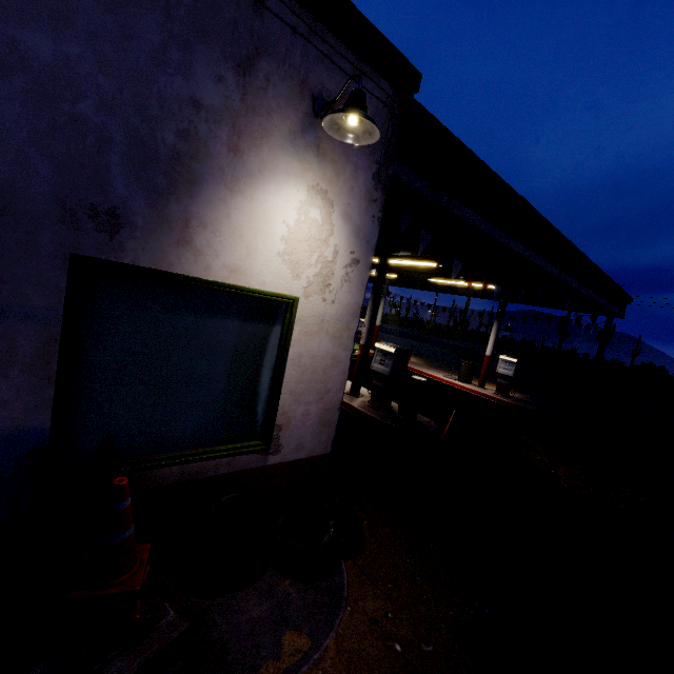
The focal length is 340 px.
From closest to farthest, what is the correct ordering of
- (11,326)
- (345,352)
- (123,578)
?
(11,326) < (123,578) < (345,352)

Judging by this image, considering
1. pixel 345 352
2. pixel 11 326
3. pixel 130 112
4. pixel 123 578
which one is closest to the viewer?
pixel 11 326

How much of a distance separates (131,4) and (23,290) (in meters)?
1.84

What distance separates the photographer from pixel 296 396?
3.51m

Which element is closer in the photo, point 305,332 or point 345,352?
point 305,332

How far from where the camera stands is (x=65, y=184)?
2031 mm

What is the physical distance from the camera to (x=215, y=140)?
250 centimetres

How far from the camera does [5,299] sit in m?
1.98

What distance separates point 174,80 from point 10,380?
220 cm

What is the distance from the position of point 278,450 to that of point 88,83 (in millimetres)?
3205

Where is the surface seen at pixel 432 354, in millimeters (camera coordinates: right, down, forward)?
(6368, 1161, 22516)

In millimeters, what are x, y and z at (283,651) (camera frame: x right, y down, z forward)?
(-391, 2308, 2475)

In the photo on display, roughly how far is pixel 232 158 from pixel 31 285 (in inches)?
62.7

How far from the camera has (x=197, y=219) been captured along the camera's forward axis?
2.54 metres

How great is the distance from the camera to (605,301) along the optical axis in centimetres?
1036

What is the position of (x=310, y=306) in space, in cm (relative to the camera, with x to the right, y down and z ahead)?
(-27, -30, 337)

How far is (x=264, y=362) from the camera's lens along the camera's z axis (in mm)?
3246

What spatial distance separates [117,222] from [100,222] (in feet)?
0.31

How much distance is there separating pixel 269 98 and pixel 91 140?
1336 millimetres

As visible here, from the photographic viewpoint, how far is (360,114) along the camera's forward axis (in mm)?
2428

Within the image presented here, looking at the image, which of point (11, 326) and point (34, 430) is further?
point (34, 430)

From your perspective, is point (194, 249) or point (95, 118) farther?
point (194, 249)

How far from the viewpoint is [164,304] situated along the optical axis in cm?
257
